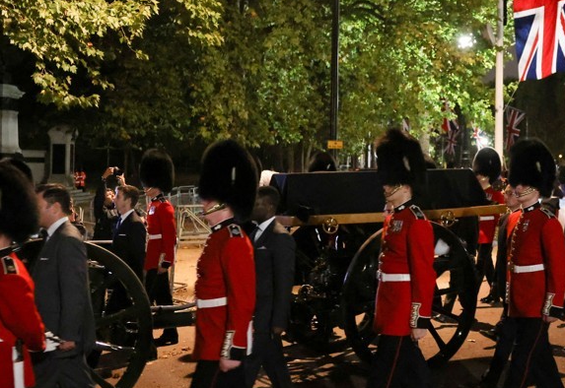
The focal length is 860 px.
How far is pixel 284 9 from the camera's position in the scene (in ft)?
57.3

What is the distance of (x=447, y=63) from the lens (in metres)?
20.2

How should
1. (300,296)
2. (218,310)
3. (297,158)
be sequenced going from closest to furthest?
1. (218,310)
2. (300,296)
3. (297,158)

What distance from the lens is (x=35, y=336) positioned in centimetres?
432

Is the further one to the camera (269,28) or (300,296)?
(269,28)

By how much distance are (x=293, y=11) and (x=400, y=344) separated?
1312 cm

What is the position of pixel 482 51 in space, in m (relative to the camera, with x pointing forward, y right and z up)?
(23.28, 5.49, 3.92)

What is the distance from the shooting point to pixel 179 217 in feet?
62.1

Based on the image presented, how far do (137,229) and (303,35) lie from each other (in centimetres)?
1058

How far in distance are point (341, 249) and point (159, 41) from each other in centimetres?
963

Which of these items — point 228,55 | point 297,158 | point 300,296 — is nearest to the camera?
point 300,296

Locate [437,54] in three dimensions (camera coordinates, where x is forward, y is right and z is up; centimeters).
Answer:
(1941, 353, 318)

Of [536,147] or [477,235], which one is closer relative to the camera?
[536,147]

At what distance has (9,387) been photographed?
4327 mm

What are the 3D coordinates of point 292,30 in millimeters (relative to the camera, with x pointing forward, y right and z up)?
(17481, 210, 3317)

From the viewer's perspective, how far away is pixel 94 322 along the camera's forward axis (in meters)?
5.26

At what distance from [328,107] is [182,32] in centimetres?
541

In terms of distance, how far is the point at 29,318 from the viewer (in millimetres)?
4317

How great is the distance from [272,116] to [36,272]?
13838 millimetres

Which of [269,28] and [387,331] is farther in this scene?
[269,28]

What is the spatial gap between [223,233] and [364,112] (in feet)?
48.0

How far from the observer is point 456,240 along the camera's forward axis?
751cm

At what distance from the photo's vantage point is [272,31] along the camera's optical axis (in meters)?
17.4
